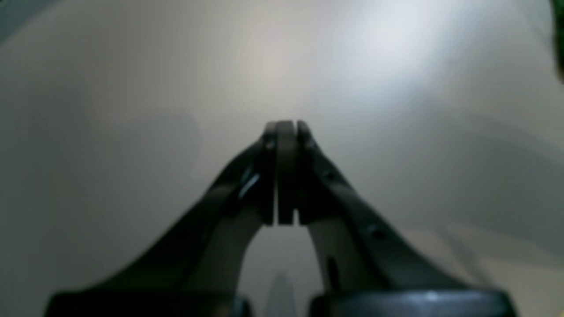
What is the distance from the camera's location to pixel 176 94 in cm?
23.6

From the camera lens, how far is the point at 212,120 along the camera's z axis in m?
0.228

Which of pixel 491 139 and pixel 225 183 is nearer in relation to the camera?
pixel 225 183

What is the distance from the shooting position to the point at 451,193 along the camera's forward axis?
21.4cm

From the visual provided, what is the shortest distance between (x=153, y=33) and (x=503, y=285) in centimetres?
40.7

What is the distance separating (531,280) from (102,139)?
15.60 inches

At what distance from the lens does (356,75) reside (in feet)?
0.802

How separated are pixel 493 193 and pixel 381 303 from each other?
24.8cm

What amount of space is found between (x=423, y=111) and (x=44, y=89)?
37.8 cm

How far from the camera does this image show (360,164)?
0.719 feet

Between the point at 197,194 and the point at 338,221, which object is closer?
the point at 338,221

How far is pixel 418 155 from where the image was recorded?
223 mm

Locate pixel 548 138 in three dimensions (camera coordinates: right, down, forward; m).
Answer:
(0.258, -0.023, 0.230)

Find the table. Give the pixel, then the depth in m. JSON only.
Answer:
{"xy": [132, 88], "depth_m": 0.236}

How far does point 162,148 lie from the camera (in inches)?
8.66

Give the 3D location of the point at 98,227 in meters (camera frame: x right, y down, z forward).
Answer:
(-0.158, 0.056, 0.199)

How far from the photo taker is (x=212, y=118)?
229 millimetres
